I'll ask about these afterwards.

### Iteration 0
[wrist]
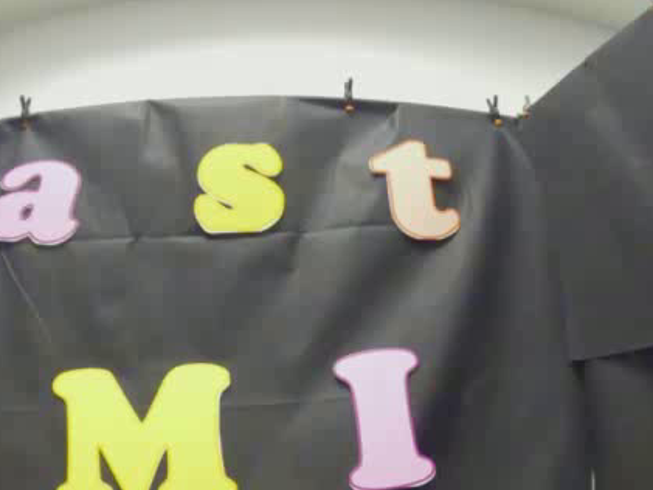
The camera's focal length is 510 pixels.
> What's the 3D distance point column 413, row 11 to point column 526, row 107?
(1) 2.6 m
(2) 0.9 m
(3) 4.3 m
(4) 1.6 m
(2)
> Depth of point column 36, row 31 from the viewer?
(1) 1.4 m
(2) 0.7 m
(1)
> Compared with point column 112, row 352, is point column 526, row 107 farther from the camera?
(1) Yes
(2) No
(1)

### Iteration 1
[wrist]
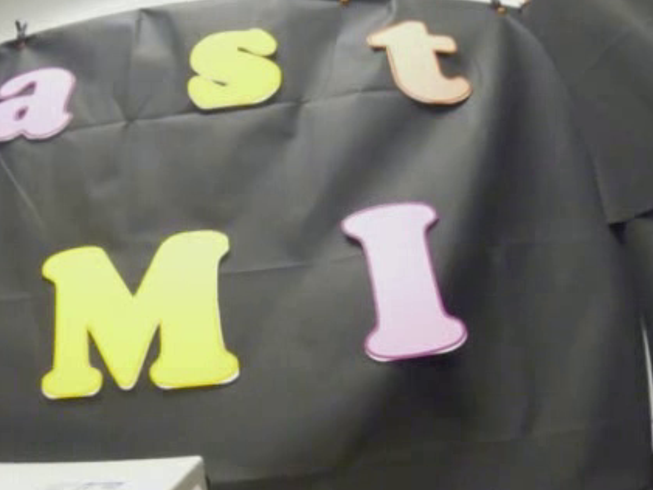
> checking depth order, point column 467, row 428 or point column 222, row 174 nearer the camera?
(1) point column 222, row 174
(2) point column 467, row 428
(2)
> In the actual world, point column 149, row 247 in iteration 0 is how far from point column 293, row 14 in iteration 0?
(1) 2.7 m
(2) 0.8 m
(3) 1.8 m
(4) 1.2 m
(4)
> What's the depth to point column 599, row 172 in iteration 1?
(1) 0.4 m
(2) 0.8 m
(2)
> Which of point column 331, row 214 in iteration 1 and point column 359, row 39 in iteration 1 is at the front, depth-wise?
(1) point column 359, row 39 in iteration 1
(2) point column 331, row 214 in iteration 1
(2)
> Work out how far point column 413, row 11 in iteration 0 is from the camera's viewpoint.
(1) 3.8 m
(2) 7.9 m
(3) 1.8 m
(3)
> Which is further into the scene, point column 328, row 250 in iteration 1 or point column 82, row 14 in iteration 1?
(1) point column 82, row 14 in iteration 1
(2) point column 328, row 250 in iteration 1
(1)
